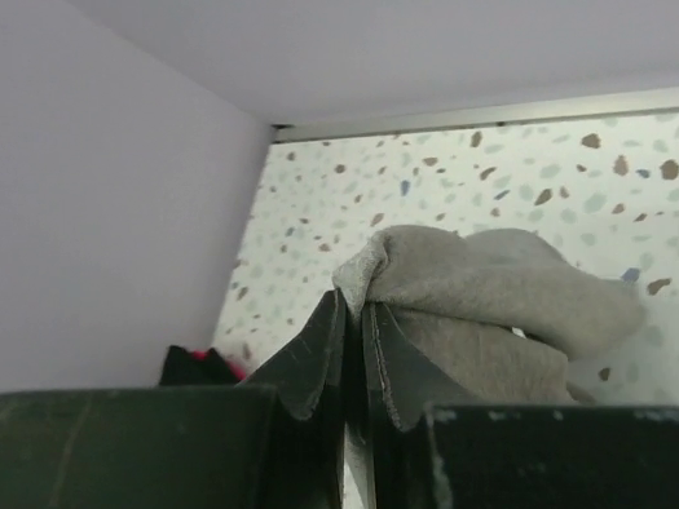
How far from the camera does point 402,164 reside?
0.633 meters

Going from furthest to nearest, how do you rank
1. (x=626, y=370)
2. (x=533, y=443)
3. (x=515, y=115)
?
(x=515, y=115)
(x=626, y=370)
(x=533, y=443)

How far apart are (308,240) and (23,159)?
1.189 feet

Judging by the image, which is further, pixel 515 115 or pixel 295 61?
pixel 295 61

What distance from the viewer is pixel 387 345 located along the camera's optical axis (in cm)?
10.1

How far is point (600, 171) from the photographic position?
467 mm

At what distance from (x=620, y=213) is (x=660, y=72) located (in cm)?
13.3

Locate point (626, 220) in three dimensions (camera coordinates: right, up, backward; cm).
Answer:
(25.6, 3.1, -44.0)

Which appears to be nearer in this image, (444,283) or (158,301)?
(444,283)

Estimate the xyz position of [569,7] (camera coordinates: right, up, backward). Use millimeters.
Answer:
(186, 200, -396)

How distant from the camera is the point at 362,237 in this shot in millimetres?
643

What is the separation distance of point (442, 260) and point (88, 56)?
2.174ft

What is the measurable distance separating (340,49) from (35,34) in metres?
0.373

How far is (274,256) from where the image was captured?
2.461ft

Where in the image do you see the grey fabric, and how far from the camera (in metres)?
[492,300], 0.170 metres

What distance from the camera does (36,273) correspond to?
644 mm

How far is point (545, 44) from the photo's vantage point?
45.0cm

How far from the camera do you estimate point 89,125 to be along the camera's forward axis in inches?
26.32
